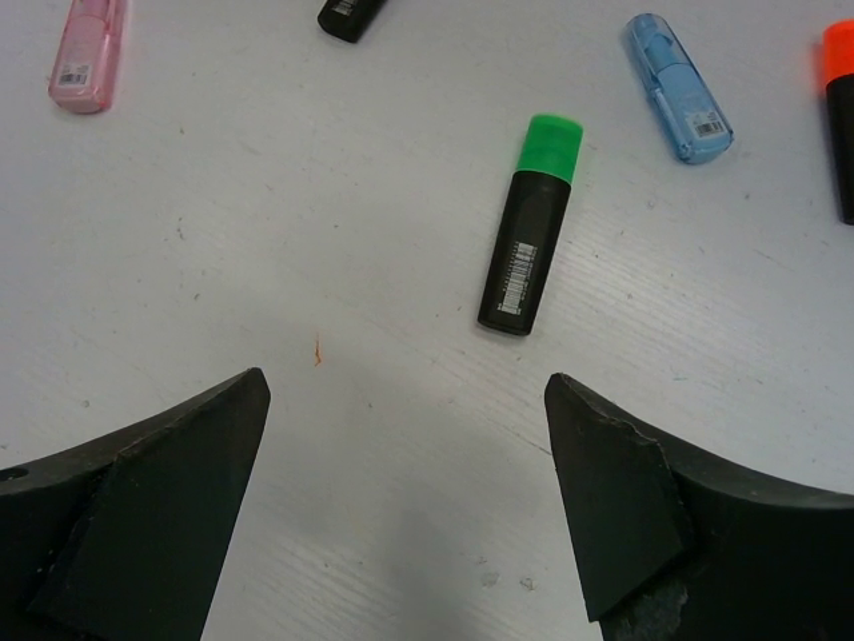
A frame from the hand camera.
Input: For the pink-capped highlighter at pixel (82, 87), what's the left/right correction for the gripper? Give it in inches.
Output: 6.5 to the left
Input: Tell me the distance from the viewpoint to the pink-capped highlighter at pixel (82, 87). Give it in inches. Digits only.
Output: 10.0
